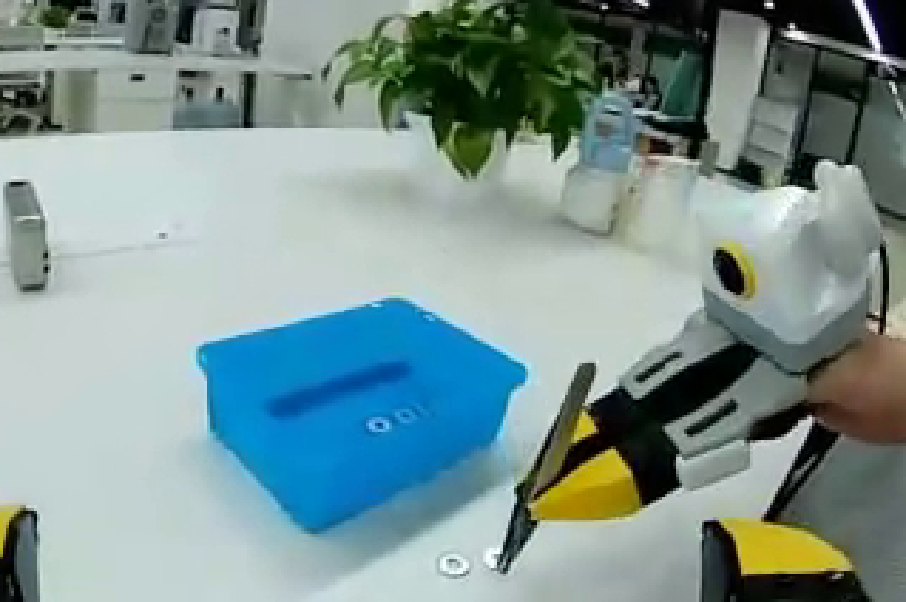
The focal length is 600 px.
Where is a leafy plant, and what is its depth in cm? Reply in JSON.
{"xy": [478, 69], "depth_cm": 73.6}
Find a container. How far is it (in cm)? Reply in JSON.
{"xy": [347, 404], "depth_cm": 37.9}
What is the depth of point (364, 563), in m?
0.256
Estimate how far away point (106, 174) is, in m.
0.810
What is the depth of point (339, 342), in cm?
39.2
